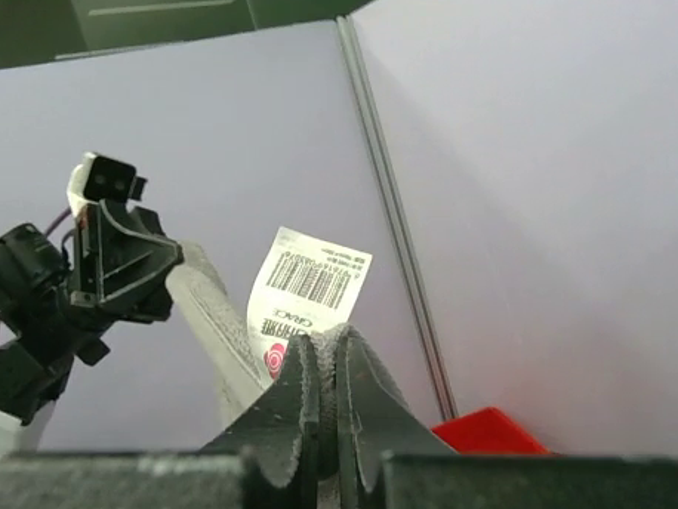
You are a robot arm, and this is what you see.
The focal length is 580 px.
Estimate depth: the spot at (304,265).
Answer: ~16.8 centimeters
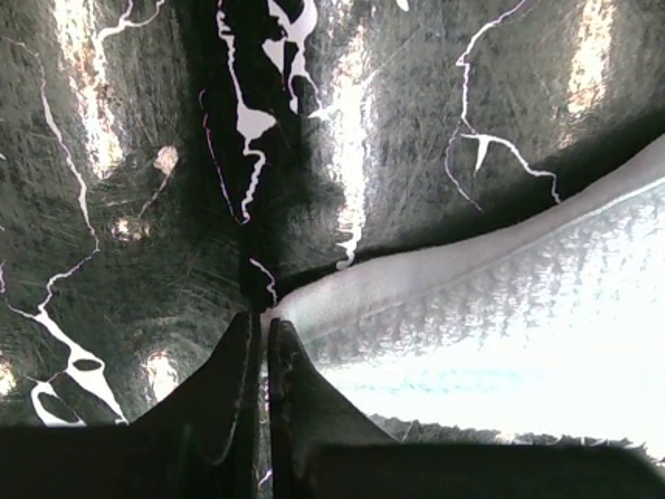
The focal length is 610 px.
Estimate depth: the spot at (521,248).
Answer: ~14.7 centimeters
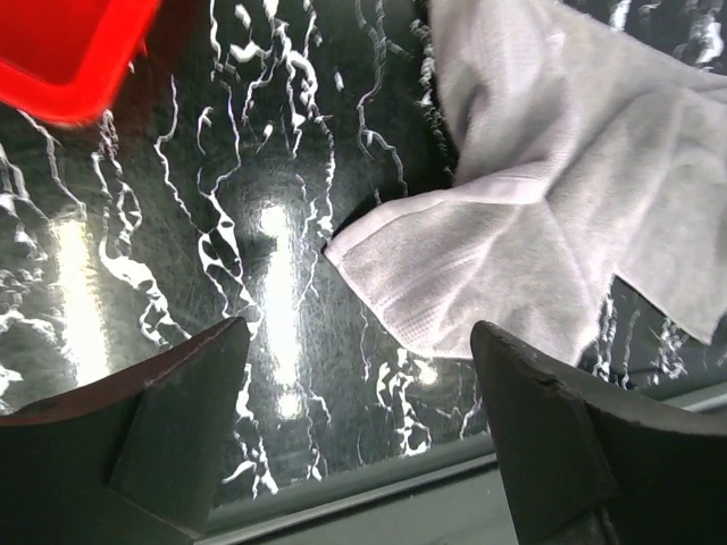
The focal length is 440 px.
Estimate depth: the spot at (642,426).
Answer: ~6.5 centimeters
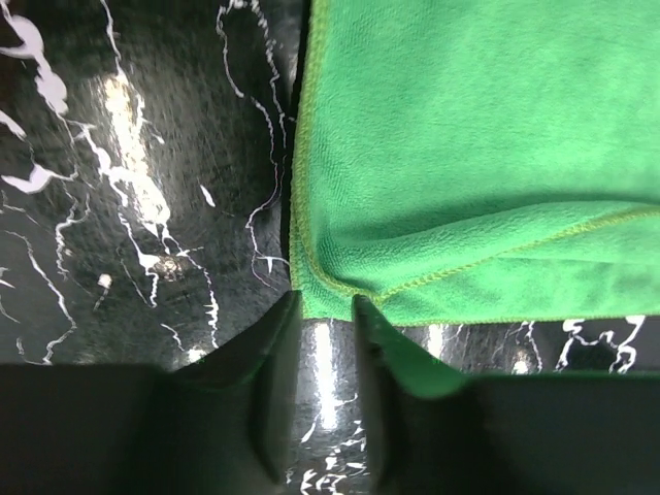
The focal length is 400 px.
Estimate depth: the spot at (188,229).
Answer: ~16.8 centimeters
